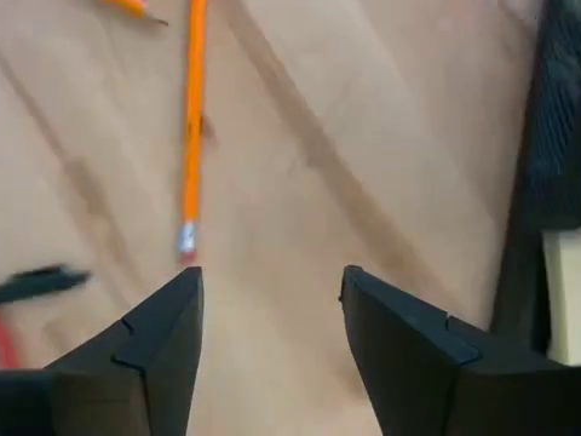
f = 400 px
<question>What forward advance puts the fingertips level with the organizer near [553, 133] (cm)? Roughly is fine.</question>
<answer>7 cm.</answer>
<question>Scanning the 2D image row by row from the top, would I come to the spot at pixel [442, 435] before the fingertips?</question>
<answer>No.</answer>
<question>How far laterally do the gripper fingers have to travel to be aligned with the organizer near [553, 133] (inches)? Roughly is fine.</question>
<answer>5 in to the right.</answer>
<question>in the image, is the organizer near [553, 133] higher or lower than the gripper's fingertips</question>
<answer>Higher.</answer>
